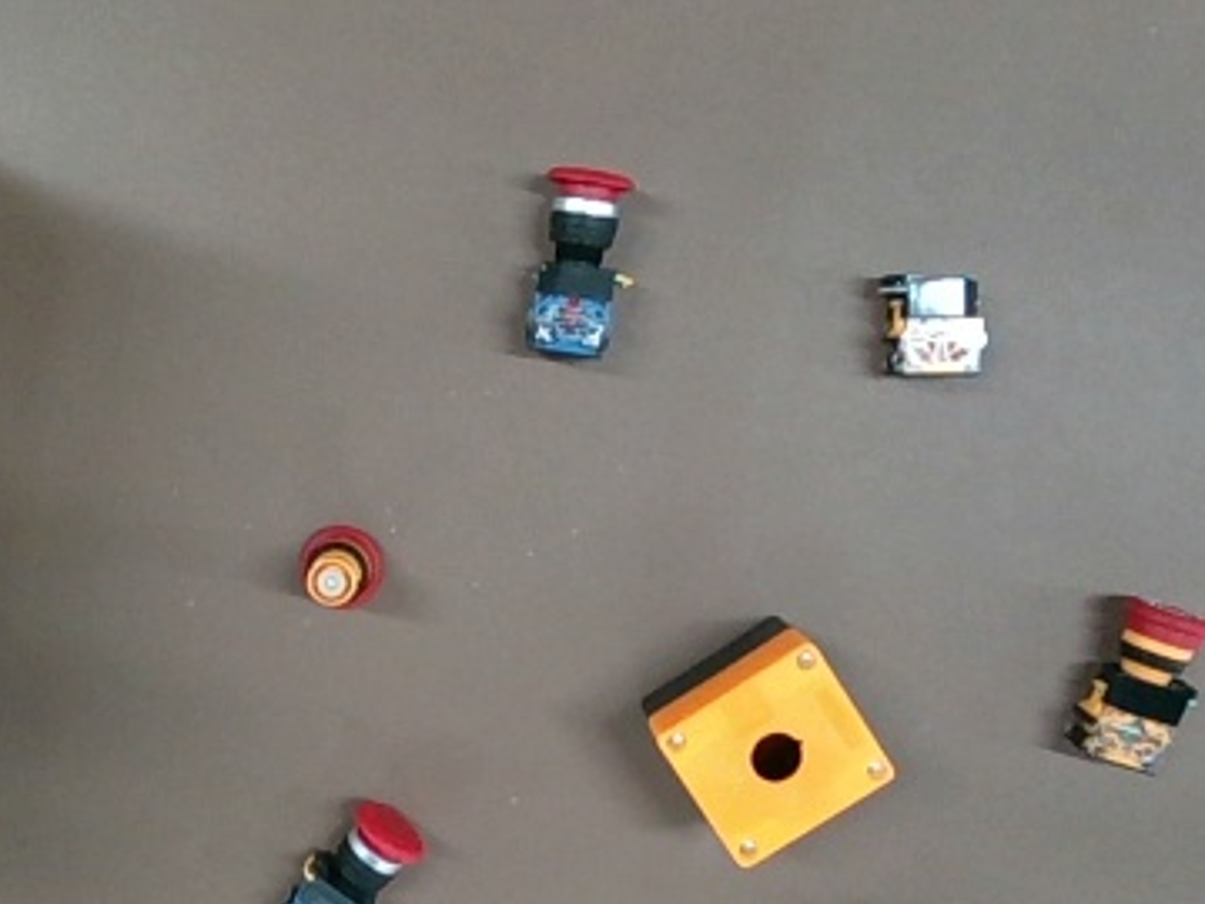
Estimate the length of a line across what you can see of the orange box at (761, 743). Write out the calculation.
True size: about 7.7 cm
Edges: (690, 789), (846, 690)
Size in the image = sqrt((846 - 690)^2 + (789 - 690)^2) = 185 px
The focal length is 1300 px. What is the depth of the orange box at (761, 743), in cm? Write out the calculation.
Distance = focal length * true size / size in the image = 1300 * 7.7 / 185 = 54.1 cm
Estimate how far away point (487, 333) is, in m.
0.578
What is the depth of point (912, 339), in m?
0.549
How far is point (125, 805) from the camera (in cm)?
62.0
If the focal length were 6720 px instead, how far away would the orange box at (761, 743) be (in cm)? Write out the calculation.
Distance = focal length * true size / size in the image = 6720 * 7.7 / 185 = 279.7 cm
